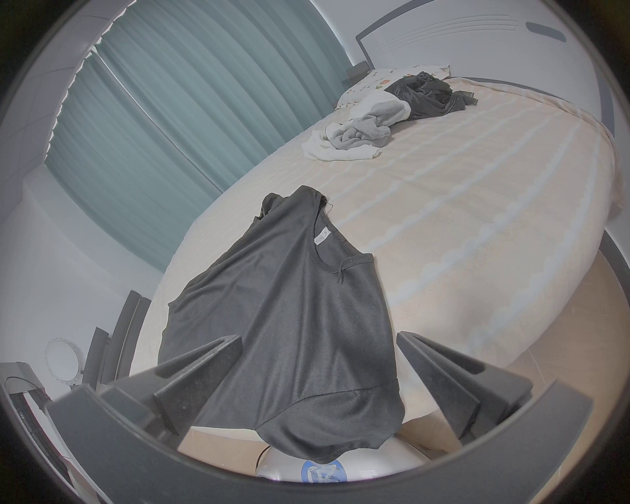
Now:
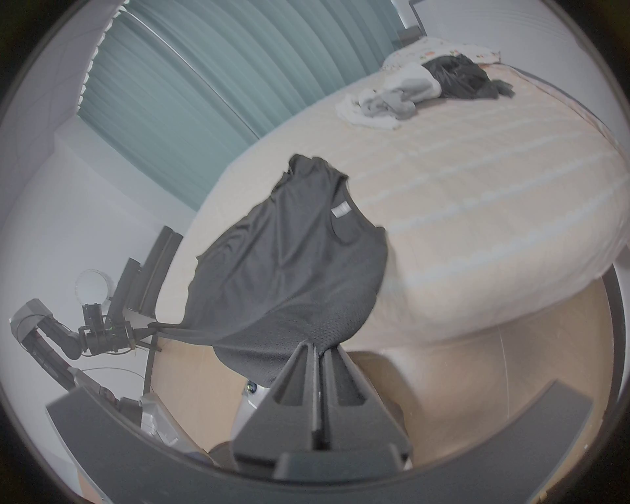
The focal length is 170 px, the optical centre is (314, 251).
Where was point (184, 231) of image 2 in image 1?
[152, 294]
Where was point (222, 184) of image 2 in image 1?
[188, 242]
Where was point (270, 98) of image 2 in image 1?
[231, 149]
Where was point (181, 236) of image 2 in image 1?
[149, 300]
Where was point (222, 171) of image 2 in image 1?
[188, 228]
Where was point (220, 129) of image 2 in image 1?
[184, 184]
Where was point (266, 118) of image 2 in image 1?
[229, 172]
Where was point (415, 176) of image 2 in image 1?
[424, 203]
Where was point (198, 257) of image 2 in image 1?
[164, 334]
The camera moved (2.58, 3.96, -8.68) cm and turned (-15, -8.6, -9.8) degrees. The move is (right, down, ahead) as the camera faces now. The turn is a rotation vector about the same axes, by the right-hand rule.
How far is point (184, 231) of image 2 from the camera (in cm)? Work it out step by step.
In image 1: (152, 294)
Lens distortion: too large to triangulate
Depth ≈ 211.1 cm
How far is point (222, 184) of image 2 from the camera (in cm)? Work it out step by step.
In image 1: (188, 242)
Lens distortion: too large to triangulate
Depth ≈ 109.8 cm
